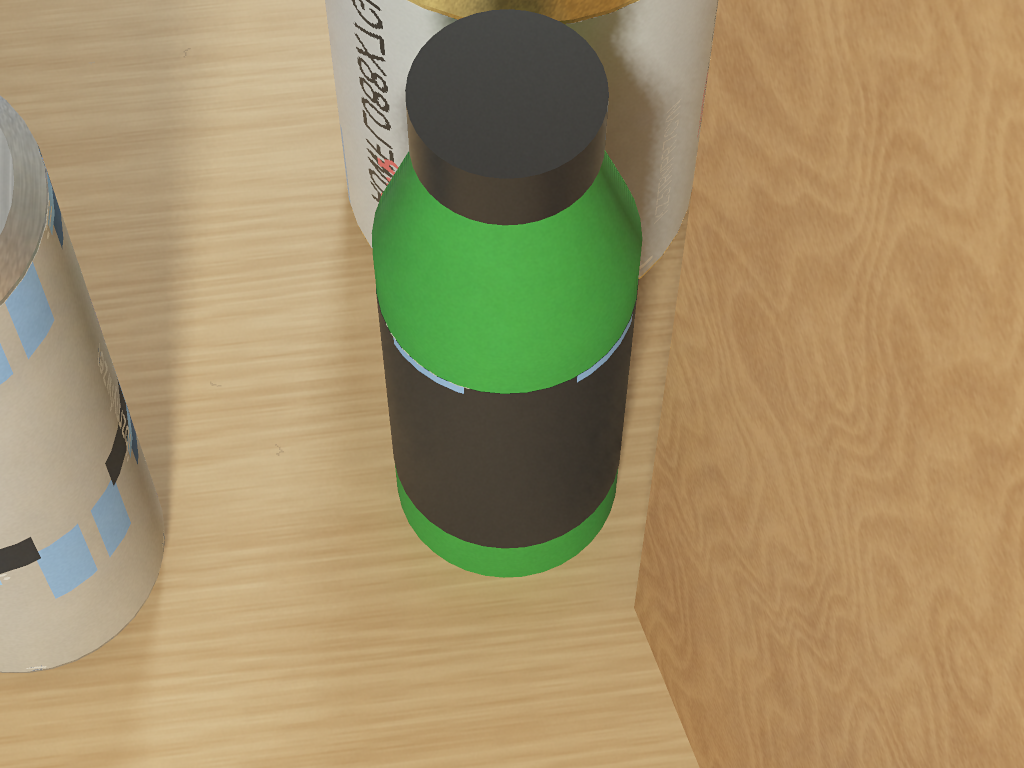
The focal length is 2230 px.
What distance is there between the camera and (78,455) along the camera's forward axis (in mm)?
368

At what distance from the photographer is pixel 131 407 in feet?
1.493

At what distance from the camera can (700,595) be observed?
373 millimetres

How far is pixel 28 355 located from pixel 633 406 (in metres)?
0.156

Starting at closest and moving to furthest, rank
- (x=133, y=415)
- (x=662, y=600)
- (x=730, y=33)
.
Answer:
(x=730, y=33)
(x=662, y=600)
(x=133, y=415)

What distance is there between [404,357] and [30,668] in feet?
0.349

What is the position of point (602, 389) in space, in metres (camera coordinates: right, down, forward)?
(0.015, 0.001, 0.381)

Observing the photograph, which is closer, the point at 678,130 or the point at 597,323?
the point at 597,323

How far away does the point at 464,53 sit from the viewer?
13.04 inches

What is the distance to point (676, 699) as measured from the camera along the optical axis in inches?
16.62

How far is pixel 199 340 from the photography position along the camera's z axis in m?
0.462

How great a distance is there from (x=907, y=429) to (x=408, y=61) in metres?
0.169

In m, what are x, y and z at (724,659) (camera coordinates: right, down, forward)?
(0.035, 0.046, 0.370)

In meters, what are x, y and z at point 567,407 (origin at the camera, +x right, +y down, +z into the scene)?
(0.009, 0.004, 0.377)

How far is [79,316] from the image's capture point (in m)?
0.350

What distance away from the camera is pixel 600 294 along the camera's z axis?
354 mm

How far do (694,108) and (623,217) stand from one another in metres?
0.079

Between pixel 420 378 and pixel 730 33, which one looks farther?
pixel 420 378

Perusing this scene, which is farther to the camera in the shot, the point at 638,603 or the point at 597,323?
the point at 638,603

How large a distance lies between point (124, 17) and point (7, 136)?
0.590 ft

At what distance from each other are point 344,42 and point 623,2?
0.060 meters

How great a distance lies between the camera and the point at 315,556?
1.444 ft

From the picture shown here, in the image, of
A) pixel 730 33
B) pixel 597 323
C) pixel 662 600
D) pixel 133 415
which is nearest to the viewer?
pixel 730 33
